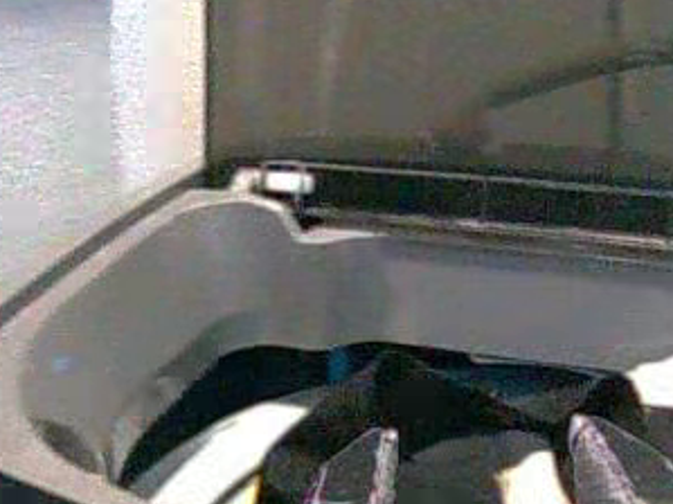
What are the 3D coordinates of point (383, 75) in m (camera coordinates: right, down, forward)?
(0.027, -0.098, 0.525)

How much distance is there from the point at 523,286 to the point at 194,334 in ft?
0.588

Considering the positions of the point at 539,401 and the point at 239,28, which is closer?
the point at 539,401

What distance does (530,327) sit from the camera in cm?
50.6

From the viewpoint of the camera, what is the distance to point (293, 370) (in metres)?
0.540

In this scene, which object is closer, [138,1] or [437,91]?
[437,91]

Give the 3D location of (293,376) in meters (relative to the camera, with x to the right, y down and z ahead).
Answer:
(-0.025, 0.074, 0.544)

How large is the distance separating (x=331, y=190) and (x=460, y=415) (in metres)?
0.182

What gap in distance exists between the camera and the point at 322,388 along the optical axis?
0.548 meters

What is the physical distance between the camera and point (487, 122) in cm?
51.9

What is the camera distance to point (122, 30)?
72.3 cm

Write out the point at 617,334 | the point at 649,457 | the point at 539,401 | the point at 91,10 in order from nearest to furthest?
the point at 649,457 < the point at 539,401 < the point at 617,334 < the point at 91,10

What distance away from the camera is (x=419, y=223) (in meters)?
0.514

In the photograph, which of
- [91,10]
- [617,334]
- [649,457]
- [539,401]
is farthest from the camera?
[91,10]

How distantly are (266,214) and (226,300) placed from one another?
5.2cm

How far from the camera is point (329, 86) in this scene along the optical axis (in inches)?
20.94

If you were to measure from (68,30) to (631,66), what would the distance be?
386 millimetres

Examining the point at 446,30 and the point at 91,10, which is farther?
the point at 91,10

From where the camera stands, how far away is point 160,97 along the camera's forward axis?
2.448ft

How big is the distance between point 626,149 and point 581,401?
169 millimetres

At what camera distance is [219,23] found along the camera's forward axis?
0.530m

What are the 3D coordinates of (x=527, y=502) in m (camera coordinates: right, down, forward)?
(0.076, 0.099, 0.353)

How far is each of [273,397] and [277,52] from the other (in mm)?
198
